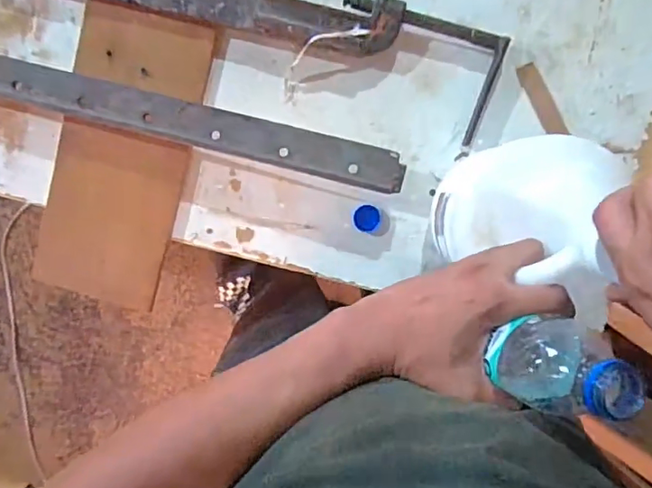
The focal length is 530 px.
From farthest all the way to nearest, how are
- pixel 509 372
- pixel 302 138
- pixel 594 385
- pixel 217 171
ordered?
pixel 217 171 → pixel 302 138 → pixel 509 372 → pixel 594 385

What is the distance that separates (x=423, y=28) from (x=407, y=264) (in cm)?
25.7

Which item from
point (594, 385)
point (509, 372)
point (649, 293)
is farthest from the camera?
point (509, 372)

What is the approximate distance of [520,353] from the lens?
0.327 meters

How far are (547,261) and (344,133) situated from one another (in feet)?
1.066

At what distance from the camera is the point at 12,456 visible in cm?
147.9

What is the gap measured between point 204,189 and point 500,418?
42.7 cm

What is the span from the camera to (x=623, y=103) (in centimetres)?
57.8

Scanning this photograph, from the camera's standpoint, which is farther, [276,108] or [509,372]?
[276,108]

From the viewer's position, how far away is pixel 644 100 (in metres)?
0.575

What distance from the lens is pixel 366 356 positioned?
0.345m

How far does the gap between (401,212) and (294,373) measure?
0.311 m

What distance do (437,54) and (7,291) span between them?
1365 mm

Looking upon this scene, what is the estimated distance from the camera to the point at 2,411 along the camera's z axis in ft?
4.924

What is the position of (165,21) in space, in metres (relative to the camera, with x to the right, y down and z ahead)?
(-0.175, -0.243, 0.587)

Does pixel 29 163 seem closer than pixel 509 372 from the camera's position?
No

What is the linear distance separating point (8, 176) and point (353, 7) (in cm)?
44.5

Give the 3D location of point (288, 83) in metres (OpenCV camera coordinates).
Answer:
(-0.042, -0.180, 0.600)

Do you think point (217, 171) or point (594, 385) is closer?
point (594, 385)

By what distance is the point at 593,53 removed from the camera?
1.890 ft

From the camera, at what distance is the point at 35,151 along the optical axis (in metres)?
0.626

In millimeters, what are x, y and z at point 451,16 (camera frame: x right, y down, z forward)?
(138, -249, 585)

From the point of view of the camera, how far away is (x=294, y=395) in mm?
332
